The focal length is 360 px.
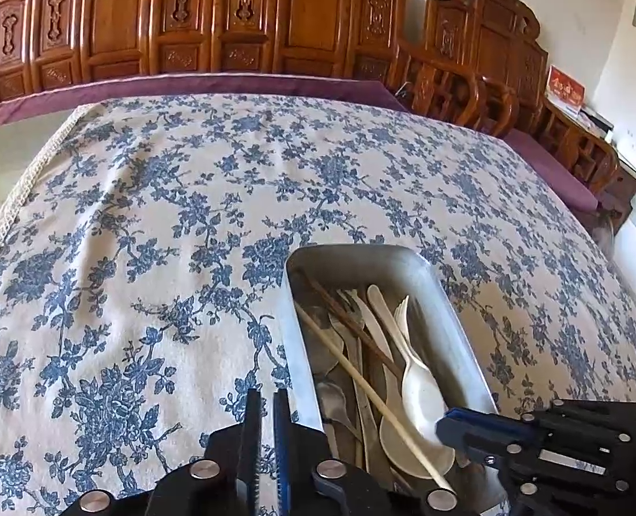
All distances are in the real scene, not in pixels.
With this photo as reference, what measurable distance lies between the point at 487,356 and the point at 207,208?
1.050 feet

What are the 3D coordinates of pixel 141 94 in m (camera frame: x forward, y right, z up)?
(0.907, -0.511, 0.527)

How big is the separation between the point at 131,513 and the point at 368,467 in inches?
6.93

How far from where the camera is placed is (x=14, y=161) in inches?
15.23

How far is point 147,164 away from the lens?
41.2 centimetres

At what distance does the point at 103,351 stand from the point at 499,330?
0.364 meters

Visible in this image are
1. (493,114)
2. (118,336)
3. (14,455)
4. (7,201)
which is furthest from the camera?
(493,114)

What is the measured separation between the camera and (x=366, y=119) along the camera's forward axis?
64.7 centimetres

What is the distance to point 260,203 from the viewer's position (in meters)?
0.385

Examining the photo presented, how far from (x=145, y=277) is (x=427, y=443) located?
0.260m

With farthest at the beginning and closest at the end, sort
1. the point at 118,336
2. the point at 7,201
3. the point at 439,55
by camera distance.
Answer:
the point at 439,55, the point at 7,201, the point at 118,336

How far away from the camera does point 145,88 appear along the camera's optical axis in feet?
3.091

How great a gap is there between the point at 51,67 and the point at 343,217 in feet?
4.360

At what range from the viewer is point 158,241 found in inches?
12.48

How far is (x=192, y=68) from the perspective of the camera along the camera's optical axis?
1103 mm

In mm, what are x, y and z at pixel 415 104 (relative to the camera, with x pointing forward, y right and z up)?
(1114, 346, 533)

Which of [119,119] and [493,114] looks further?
[493,114]

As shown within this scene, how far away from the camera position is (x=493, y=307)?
13.73 inches

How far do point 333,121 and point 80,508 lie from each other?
25.11 inches

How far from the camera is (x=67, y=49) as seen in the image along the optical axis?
905 mm

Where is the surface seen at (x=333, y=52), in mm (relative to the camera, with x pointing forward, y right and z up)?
(1185, 85, 784)

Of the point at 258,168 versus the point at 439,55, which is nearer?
the point at 258,168

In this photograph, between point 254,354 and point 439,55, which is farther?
point 439,55
